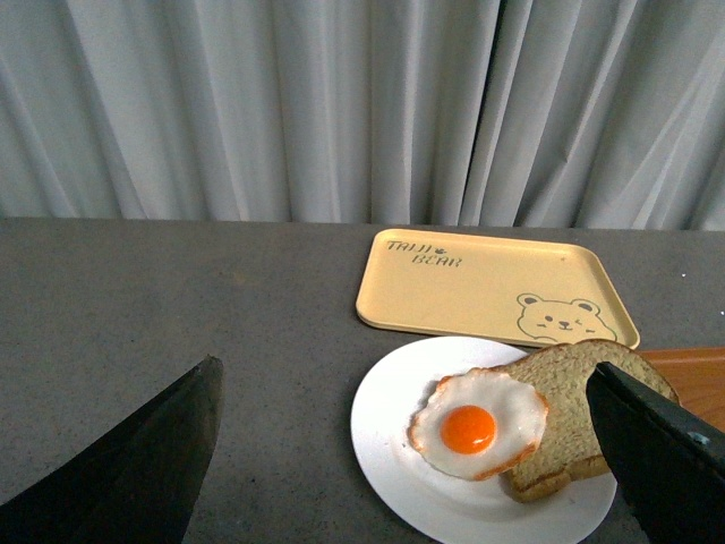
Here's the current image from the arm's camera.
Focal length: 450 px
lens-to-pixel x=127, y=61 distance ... 23.4 inches.
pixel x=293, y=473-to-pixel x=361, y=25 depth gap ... 9.2 inches.
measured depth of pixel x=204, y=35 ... 22.0 inches.
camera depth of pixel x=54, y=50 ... 23.4 inches.
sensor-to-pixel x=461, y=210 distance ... 28.2 inches.
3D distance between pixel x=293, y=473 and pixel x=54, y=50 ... 24.7 inches.
